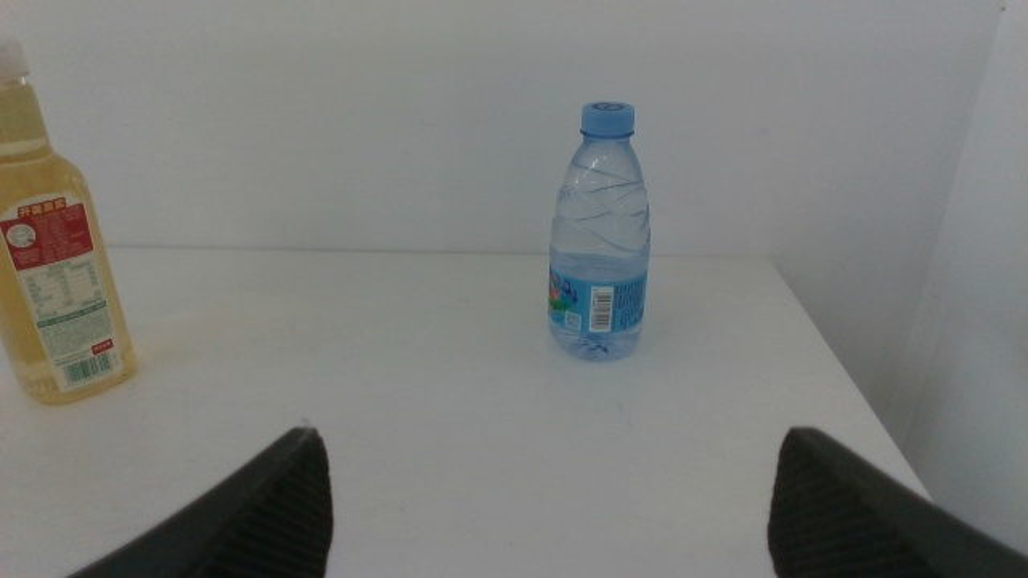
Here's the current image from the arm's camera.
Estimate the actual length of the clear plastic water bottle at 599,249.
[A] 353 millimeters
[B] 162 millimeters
B
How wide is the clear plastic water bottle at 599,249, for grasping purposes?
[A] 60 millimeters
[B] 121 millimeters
A
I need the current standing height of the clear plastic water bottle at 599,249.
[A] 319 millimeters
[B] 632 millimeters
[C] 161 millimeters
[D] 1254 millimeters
C
